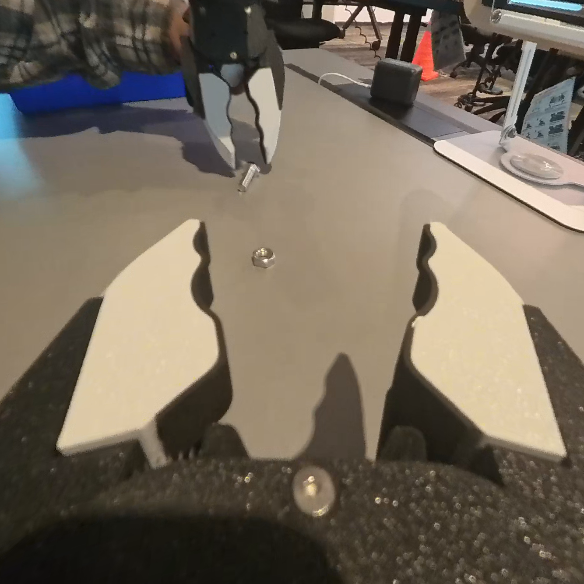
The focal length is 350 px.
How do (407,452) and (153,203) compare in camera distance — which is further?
(153,203)

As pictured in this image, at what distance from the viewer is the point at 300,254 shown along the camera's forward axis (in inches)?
11.64

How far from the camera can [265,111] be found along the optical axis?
1.109ft

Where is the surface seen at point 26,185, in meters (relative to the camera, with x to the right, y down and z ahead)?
(-0.253, -0.107, 0.347)

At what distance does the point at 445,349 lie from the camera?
2.97 inches

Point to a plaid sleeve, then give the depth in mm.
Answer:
(9, 8), 288 mm

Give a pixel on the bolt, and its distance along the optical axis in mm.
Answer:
(247,178), 360 mm

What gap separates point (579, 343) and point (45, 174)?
0.493 meters

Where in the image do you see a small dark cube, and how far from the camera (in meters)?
[394,79], 0.538 meters

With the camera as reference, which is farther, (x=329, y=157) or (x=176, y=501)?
(x=329, y=157)

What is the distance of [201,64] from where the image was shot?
0.309 m

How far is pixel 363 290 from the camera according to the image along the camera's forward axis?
0.271 m

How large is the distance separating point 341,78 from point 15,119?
0.539 m

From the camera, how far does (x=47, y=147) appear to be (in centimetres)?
40.1

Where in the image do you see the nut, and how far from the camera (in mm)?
(261,257), 291 mm

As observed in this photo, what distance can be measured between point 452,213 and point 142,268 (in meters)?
0.331

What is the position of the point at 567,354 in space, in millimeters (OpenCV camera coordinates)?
(59, 13, 74)

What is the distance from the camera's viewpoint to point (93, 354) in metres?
0.078

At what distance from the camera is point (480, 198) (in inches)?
14.51

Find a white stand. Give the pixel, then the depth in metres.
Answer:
(541, 185), 0.391 metres

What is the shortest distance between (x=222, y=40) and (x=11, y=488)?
1.172 feet
